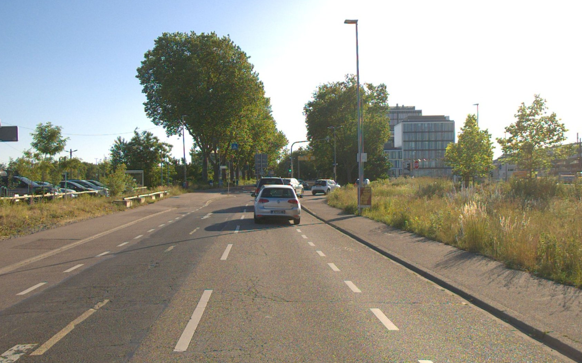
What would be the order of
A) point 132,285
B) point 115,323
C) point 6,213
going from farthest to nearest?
point 6,213 > point 132,285 > point 115,323

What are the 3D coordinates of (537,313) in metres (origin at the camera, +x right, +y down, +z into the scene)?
(2.98, 1.52, 6.77)

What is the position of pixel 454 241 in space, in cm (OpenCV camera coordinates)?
(420, 147, 1436)

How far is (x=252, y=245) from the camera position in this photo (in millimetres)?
14208

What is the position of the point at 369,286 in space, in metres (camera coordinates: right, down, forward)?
(1.24, 1.57, 8.78)

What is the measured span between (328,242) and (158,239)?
5.15m

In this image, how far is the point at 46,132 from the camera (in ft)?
88.8

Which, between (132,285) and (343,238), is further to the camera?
(343,238)

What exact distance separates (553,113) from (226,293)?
26437 millimetres

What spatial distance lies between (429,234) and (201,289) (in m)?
9.32

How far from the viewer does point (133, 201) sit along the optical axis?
124ft

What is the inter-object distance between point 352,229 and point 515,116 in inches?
609

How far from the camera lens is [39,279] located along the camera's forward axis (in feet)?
32.7

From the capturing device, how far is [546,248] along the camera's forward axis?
10170mm

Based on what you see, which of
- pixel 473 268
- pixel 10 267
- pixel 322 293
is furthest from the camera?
pixel 10 267

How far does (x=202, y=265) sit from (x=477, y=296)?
5.13m

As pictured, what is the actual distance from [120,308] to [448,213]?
13048 millimetres

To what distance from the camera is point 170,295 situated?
307 inches

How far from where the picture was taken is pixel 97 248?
14.8m

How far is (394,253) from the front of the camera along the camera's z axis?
1278 centimetres

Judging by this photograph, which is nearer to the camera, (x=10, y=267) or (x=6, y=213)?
(x=10, y=267)

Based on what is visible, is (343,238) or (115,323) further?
(343,238)

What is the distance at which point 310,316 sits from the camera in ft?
21.8
